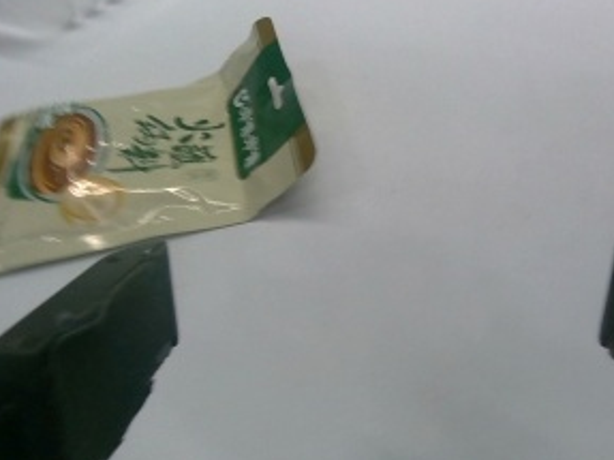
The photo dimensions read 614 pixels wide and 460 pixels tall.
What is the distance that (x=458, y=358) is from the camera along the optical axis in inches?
6.60

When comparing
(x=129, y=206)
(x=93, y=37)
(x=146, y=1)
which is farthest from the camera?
(x=146, y=1)

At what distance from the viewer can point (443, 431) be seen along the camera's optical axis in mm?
152

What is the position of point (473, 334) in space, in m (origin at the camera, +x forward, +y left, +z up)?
(0.173, -0.064, -0.040)

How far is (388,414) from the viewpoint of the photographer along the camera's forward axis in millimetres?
159

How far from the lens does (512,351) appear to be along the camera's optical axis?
0.166m

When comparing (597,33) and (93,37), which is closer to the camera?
(597,33)

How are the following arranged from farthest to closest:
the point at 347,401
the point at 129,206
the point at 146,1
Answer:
1. the point at 146,1
2. the point at 129,206
3. the point at 347,401

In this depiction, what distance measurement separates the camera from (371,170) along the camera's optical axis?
23.8cm

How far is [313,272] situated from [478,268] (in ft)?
0.230

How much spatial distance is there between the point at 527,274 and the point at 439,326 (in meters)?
0.045

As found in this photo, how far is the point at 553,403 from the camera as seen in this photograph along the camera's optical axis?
0.153 meters

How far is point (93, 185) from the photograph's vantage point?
239 millimetres

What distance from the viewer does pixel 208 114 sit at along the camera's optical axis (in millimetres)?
279

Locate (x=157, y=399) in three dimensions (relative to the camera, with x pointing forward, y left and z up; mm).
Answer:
(174, 54, -62)

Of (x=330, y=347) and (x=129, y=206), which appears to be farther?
(x=129, y=206)

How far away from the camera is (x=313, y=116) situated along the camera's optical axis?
0.899 feet

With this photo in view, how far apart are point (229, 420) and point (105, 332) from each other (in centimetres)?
10.7

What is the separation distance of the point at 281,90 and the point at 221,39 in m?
0.143

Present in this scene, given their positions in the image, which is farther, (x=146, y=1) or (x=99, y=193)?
(x=146, y=1)

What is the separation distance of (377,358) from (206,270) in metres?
0.085

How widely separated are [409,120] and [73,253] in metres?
0.184

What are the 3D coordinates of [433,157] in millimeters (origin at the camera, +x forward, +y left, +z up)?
(239, -66, 38)
